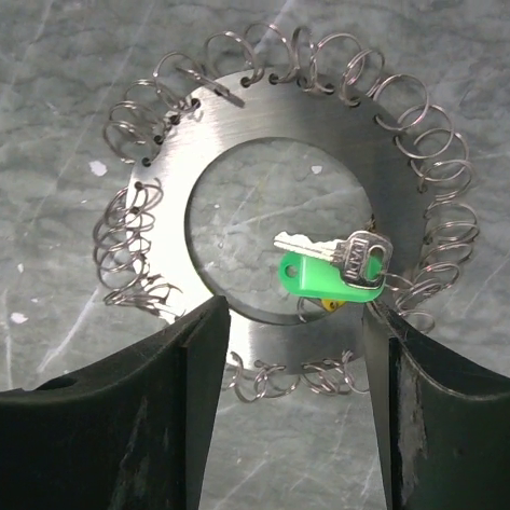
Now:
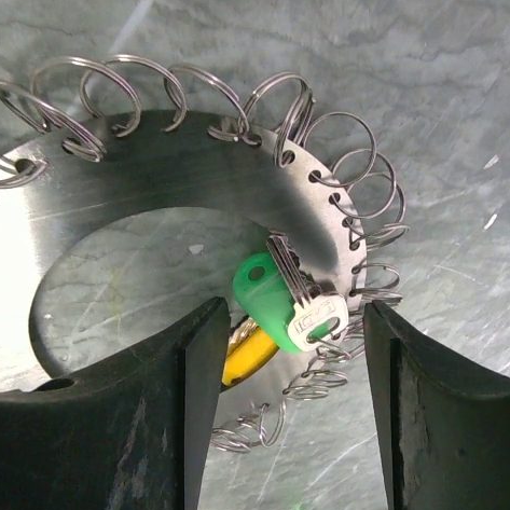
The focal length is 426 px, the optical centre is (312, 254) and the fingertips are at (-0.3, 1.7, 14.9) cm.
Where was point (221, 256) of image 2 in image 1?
[335, 179]
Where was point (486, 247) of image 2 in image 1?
out of view
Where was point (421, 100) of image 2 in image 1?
[505, 54]
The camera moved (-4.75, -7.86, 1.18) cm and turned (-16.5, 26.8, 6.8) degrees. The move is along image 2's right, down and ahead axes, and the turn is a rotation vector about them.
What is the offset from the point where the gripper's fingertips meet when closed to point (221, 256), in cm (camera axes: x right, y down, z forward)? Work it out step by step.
Same point in image 1: (335, 179)
Lens distortion: small
Without the rotation = (335, 179) rotated by (16.5, -26.8, -6.8) degrees = (94, 35)
Disparity in y = 35 - 256 = -221 px
Pixels from centre = 35 - 254 = -219 px
Depth = (focal length * move down - pixels from centre * move ahead) / disparity = (426 * (-7.86) - (-219) * 1.18) / (-221) = (-3348.36 - (-258.42)) / (-221) = -3089.94 / (-221) = 14.0 cm
Right of the camera = (x - centre x) * depth / focal length = (221 - 312) * 14.0 / 426 = -3.0 cm
Down from the camera = (y - centre y) * depth / focal length = (256 - 254) * 14.0 / 426 = 0.1 cm
Offset = (right, down, depth) - fingertips = (-3.0, 0.1, 14.0) - (-0.3, 1.7, 14.9) = (-2.7, -1.6, -0.9) cm
Would closing now pinch that exact spot? maybe
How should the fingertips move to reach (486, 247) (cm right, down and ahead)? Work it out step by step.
Same point in image 1: out of view, so can't triangulate
Depth by eye ~ 19.9 cm
Right of the camera = (x - centre x) * depth / focal length = (486 - 312) * 19.9 / 426 = 8.1 cm
Down from the camera = (y - centre y) * depth / focal length = (247 - 254) * 19.9 / 426 = -0.3 cm
Offset = (right, down, depth) - fingertips = (8.1, -0.3, 19.9) - (-0.3, 1.7, 14.9) = (8.4, -2.0, 5.0) cm
Would closing now pinch that exact spot? no
